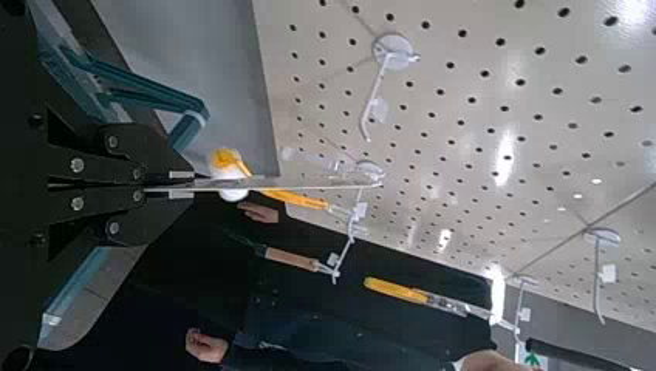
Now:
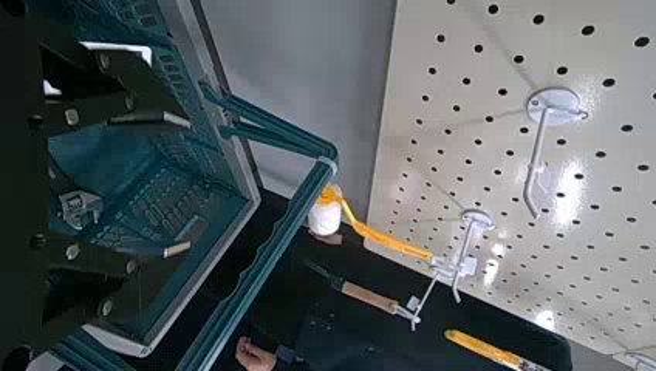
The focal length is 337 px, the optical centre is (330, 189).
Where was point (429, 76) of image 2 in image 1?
[291, 33]
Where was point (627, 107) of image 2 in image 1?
[444, 46]
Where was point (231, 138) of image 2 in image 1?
[110, 105]
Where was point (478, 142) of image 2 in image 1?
[349, 93]
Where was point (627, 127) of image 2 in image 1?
[450, 64]
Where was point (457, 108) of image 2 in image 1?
[322, 62]
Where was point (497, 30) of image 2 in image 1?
out of view
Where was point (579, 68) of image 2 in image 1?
[401, 13]
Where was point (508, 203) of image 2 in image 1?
[388, 149]
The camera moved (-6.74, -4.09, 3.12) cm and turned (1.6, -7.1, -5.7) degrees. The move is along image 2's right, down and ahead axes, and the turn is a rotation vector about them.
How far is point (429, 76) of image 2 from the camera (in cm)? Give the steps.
Match in image 1: (291, 33)
Lens distortion: small
Corrected for the turn = (291, 33) rotated by (-1.6, 7.1, 5.7) degrees = (348, 44)
Parallax in x = 348 - 429 = -81 px
Pixels from centre = 348 - 330 = 18 px
Depth = (focal length · move right - pixels from centre · move ahead) / parallax = (337 · (-6.74) - 18 · 3.12) / (-81) = (-2271.38 - 56.16) / (-81) = -2327.54 / (-81) = 28.7 cm
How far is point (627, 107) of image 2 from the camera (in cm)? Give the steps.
Match in image 1: (444, 46)
Lens distortion: small
Corrected for the turn = (444, 46) rotated by (-1.6, 7.1, 5.7) degrees = (505, 64)
Parallax in x = 505 - 627 = -122 px
Pixels from centre = 505 - 330 = 175 px
Depth = (focal length · move right - pixels from centre · move ahead) / parallax = (337 · (-6.74) - 175 · 3.12) / (-122) = (-2271.38 - 546) / (-122) = -2817.38 / (-122) = 23.1 cm
